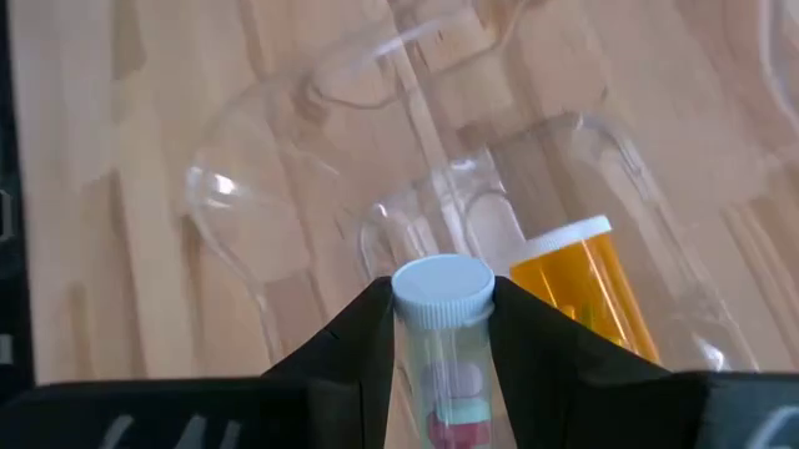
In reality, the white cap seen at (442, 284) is 2 cm wide.
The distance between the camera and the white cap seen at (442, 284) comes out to 10 cm.
